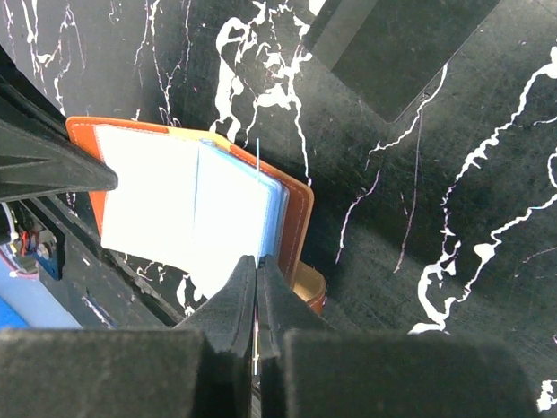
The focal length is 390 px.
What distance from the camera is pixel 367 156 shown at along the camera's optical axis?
0.557 feet

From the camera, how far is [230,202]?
0.192 m

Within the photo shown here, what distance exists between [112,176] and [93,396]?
207mm

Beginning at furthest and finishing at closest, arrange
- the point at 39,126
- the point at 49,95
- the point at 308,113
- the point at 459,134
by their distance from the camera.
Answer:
1. the point at 49,95
2. the point at 39,126
3. the point at 308,113
4. the point at 459,134

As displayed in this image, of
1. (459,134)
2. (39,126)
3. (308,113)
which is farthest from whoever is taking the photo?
(39,126)

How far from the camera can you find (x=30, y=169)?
21.5cm

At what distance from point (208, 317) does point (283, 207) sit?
0.090 metres

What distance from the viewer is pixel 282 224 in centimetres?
17.2

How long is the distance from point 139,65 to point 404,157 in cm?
17.1

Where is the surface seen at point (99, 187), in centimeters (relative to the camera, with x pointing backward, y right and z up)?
(-22.0, -10.4, 1.3)

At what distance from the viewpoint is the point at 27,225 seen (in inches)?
16.61

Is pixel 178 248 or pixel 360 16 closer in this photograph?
pixel 360 16

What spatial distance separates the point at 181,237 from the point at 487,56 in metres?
0.173

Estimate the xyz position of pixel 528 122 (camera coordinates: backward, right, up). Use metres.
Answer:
(-0.133, 0.083, 0.029)

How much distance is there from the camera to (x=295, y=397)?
0.031 meters

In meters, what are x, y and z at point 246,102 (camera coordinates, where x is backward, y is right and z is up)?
(-0.198, -0.017, 0.054)

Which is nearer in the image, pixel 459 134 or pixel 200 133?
pixel 459 134

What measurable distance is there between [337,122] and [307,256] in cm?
7.2

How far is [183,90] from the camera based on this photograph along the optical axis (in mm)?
221

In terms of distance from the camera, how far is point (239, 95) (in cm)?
19.9

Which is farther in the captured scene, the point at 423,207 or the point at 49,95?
the point at 49,95

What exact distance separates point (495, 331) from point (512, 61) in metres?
0.104

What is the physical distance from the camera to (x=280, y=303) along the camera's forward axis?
9.4 cm
